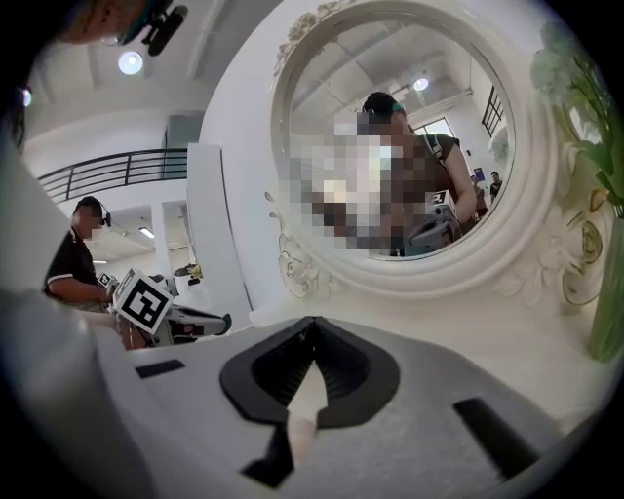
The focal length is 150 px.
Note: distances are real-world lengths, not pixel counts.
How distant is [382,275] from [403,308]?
66mm

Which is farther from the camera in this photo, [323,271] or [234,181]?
[234,181]

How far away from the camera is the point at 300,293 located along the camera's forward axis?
376mm

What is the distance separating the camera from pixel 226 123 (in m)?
0.792

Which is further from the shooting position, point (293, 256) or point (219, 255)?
point (219, 255)

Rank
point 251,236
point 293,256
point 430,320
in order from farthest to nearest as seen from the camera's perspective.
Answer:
1. point 251,236
2. point 293,256
3. point 430,320

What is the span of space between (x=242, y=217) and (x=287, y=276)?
502 mm

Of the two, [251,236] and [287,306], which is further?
[251,236]

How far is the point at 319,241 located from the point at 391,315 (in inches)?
7.44

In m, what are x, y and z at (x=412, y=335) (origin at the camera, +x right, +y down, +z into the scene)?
(0.144, 0.133, 0.168)

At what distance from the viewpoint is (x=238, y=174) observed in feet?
2.268

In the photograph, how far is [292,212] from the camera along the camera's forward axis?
1.072 ft

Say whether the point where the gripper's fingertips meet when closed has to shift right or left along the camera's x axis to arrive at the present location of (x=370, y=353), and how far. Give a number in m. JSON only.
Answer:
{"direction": "right", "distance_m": 0.035}

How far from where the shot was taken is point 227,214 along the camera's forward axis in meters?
0.911

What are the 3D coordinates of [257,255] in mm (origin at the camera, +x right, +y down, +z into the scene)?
(-253, 55, 653)

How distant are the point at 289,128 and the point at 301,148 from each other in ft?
0.314

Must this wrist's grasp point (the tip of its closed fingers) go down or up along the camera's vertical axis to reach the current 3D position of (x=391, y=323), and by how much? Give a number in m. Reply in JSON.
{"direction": "down", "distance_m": 0.078}

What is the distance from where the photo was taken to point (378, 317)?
0.751ft

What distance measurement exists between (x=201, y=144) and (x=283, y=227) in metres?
1.146

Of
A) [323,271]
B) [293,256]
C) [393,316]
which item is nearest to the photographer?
[393,316]

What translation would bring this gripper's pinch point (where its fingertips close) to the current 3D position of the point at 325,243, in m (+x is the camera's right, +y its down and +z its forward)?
(0.032, -0.055, 0.184)

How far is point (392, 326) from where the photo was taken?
0.204 metres

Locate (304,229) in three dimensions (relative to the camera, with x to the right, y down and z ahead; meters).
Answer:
(-0.017, -0.031, 0.312)

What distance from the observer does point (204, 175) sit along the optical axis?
2.737ft

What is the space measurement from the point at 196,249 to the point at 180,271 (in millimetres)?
1403

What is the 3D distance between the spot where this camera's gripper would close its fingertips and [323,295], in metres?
0.229

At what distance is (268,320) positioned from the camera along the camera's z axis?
1.090 feet
